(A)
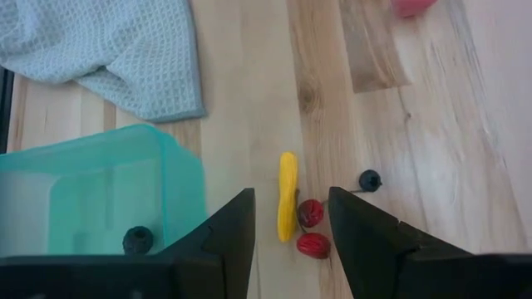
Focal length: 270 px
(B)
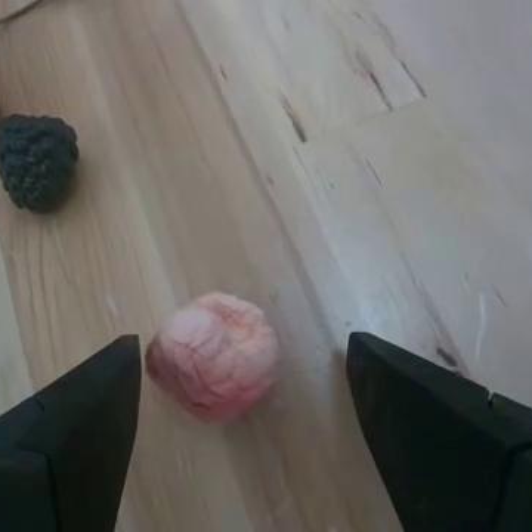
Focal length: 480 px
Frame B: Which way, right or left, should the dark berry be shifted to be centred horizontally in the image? right
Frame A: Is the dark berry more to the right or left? right
